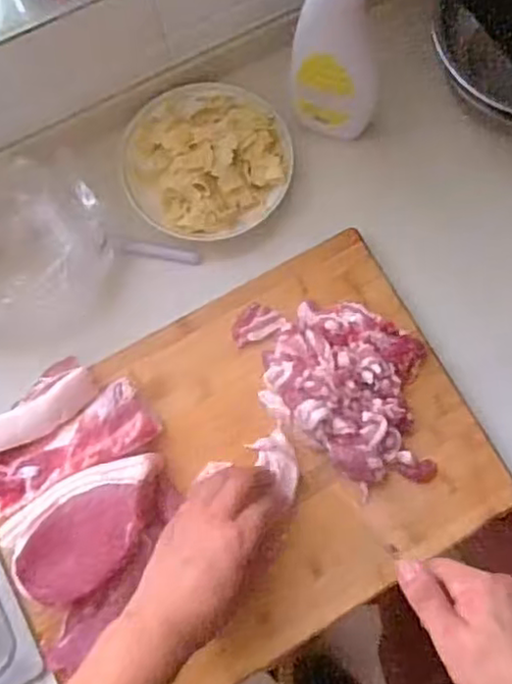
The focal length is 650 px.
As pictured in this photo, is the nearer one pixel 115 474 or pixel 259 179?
pixel 115 474

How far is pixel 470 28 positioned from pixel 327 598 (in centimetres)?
58.5

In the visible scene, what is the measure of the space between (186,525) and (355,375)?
0.653 ft

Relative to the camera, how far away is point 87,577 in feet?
1.868

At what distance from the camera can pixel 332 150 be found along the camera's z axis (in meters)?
0.719

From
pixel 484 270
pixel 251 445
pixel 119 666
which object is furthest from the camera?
pixel 484 270

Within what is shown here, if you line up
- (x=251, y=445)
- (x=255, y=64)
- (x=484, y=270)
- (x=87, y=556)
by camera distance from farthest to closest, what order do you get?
(x=484, y=270), (x=255, y=64), (x=251, y=445), (x=87, y=556)

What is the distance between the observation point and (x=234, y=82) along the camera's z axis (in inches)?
28.80

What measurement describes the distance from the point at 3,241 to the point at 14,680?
1.354ft

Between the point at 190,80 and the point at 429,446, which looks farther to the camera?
the point at 190,80

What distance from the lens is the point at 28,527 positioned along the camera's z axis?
0.583 metres

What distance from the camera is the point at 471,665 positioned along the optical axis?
0.427 m

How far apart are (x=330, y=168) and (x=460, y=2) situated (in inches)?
8.67

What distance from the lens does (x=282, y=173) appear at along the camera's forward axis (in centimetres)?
68.4

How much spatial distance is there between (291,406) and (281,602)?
6.93 inches

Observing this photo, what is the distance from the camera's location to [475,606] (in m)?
0.454

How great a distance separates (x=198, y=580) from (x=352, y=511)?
17.1cm

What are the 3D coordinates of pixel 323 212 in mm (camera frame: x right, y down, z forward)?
(78, -151, 743)

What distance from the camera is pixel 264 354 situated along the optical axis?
0.649 meters

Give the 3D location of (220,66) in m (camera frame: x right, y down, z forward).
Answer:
(-0.038, -0.298, 0.694)

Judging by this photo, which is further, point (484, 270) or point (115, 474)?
point (484, 270)

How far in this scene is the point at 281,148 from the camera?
2.257 ft

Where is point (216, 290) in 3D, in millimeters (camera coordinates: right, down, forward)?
(-42, -56, 713)
